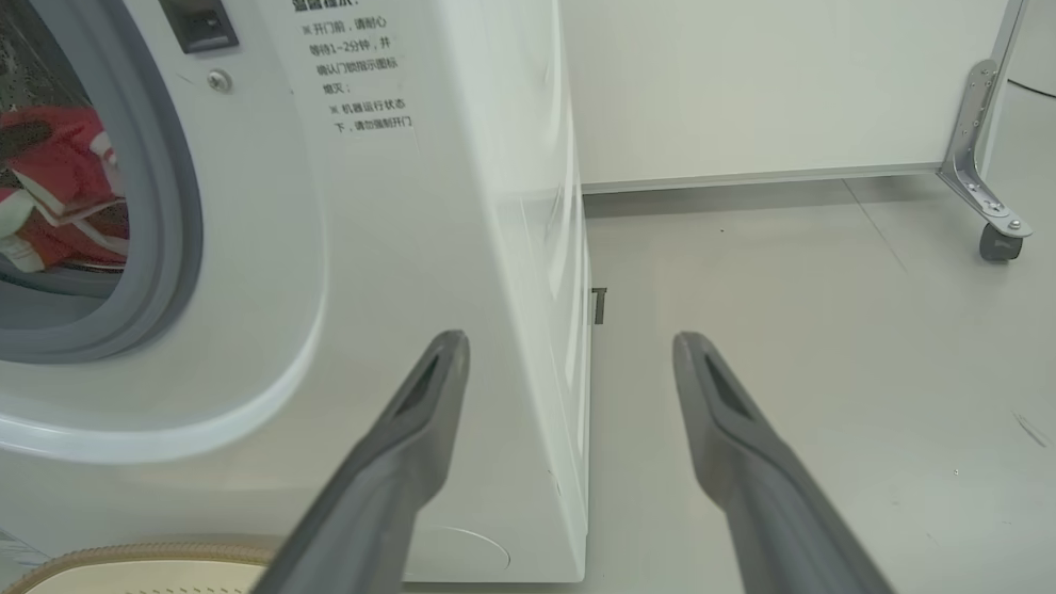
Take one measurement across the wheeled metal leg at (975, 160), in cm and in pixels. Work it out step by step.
Actual size ~ 24.0 cm
Edge pixels: (963, 96), (996, 260)
Size in the image = sqrt((996 - 963)**2 + (260 - 96)**2) = 167 px
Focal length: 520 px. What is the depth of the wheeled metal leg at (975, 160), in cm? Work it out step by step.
Distance = focal length * actual size / size in the image = 520 * 24.0 / 167 = 74.7 cm
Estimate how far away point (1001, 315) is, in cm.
65.9
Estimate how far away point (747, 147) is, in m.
0.810
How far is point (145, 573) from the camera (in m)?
0.398
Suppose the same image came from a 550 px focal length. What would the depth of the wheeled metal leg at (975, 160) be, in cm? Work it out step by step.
Distance = focal length * actual size / size in the image = 550 * 24.0 / 167 = 79.0 cm
